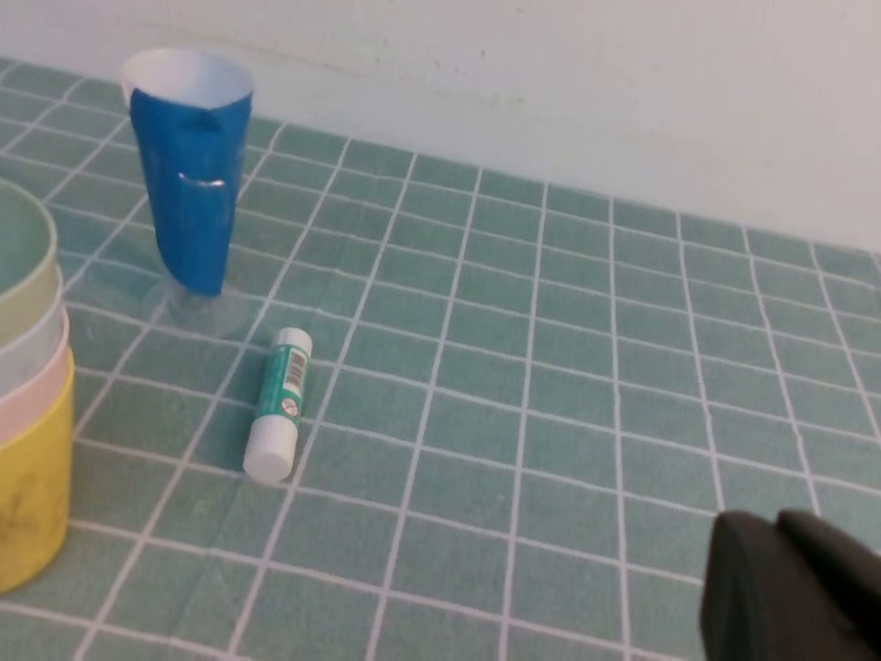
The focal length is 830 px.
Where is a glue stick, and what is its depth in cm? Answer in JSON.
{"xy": [270, 448], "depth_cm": 35.4}
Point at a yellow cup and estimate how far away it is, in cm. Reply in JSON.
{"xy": [35, 460], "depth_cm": 26.4}
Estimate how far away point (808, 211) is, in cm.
61.1
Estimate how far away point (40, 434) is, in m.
0.26
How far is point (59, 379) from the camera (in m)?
0.26
